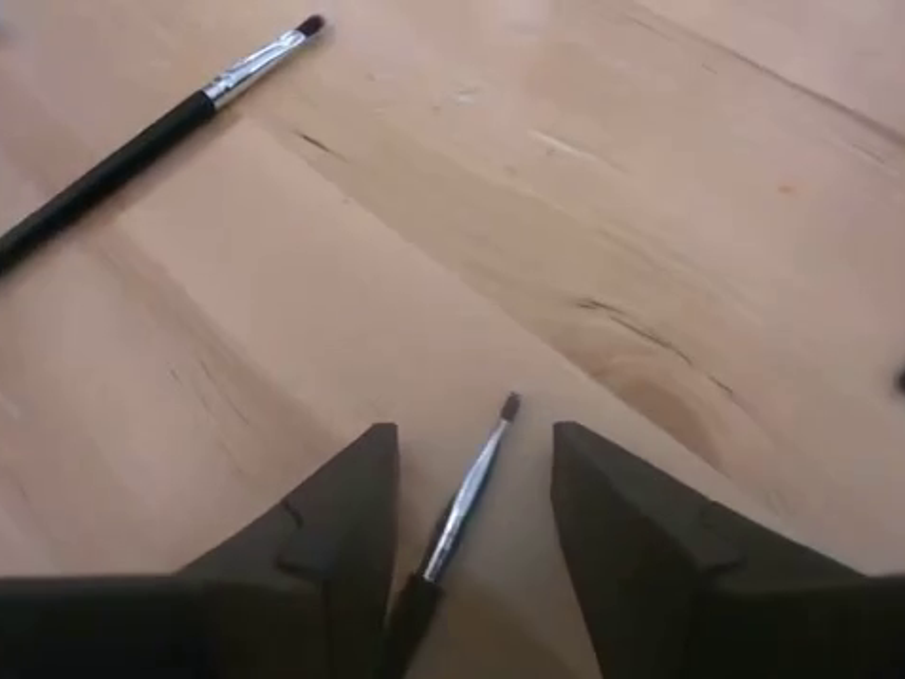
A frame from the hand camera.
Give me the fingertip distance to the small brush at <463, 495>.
19 mm.
